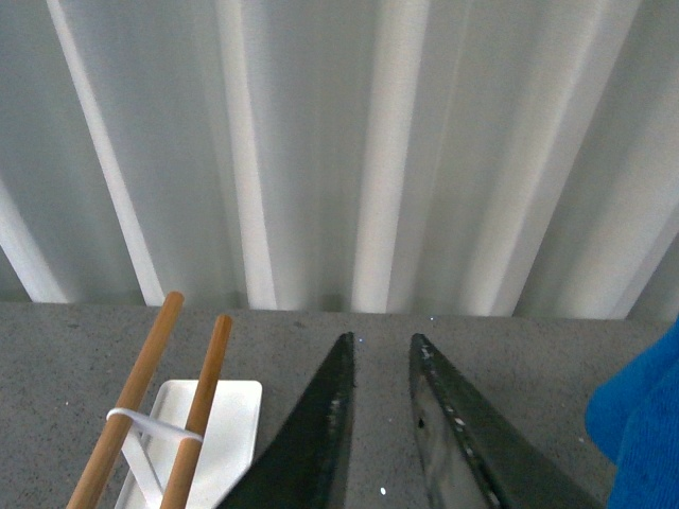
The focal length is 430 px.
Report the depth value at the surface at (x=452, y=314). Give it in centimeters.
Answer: about 64.1 centimeters
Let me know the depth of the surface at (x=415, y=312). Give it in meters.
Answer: about 0.632 meters
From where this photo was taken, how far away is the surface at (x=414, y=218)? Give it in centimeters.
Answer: about 51.0 centimeters
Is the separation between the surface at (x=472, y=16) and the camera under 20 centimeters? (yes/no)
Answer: no
